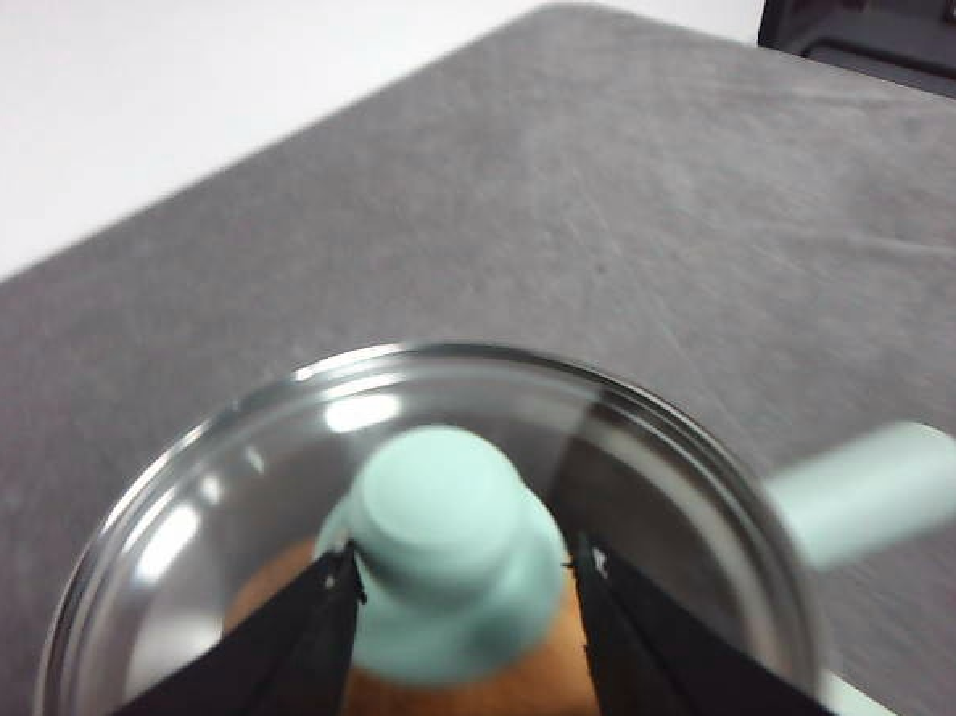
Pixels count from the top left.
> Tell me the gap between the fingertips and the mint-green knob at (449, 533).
7 mm
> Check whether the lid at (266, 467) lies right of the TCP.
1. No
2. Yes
1
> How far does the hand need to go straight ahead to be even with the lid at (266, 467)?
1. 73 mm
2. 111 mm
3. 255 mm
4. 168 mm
1
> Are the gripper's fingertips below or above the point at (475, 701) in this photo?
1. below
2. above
2
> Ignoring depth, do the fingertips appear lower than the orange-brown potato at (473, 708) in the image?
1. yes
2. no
2
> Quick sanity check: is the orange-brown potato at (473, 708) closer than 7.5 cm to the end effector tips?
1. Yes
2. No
1
